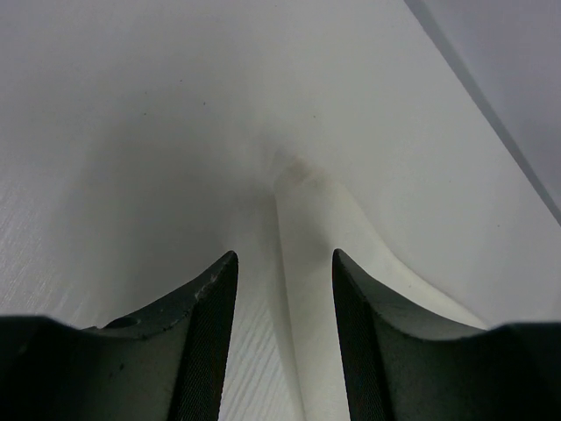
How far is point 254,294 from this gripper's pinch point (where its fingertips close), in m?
0.026

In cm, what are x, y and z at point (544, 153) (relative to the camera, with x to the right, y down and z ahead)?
(23.7, -5.4, 31.0)

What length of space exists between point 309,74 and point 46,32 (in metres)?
0.107

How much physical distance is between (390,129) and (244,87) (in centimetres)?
9.8

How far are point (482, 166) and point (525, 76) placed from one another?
0.226ft

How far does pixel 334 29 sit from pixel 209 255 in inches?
5.09

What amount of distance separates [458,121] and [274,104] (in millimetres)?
156

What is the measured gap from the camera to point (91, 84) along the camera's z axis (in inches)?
4.62

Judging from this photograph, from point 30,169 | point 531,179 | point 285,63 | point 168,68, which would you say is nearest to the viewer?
point 30,169

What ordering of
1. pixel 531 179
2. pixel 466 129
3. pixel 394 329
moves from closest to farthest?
1. pixel 394 329
2. pixel 466 129
3. pixel 531 179

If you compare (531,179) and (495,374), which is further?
(531,179)

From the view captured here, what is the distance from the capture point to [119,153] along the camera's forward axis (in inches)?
4.89

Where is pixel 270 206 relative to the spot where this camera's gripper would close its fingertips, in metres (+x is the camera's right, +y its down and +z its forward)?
(-0.005, -0.021, 0.013)

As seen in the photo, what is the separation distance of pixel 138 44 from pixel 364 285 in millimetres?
116

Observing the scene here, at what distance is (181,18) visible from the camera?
13.2 cm

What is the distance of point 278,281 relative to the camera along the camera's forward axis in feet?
0.551

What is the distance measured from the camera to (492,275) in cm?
29.0

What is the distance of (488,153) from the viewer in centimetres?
27.2

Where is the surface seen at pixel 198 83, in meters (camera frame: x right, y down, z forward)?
(-0.035, -0.052, 0.138)

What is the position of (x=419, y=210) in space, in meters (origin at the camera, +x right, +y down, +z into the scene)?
(0.089, -0.001, 0.227)

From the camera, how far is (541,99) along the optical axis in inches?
10.25

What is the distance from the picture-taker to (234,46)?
0.478 feet

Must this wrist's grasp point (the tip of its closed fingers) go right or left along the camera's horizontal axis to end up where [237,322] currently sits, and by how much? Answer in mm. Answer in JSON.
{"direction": "left", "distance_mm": 20}

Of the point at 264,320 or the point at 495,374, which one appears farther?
the point at 264,320

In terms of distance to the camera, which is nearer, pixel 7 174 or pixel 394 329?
pixel 394 329

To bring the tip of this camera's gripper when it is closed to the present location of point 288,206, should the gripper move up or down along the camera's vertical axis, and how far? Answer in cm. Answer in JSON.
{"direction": "up", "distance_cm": 2.1}

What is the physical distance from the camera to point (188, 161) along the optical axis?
13.8 centimetres
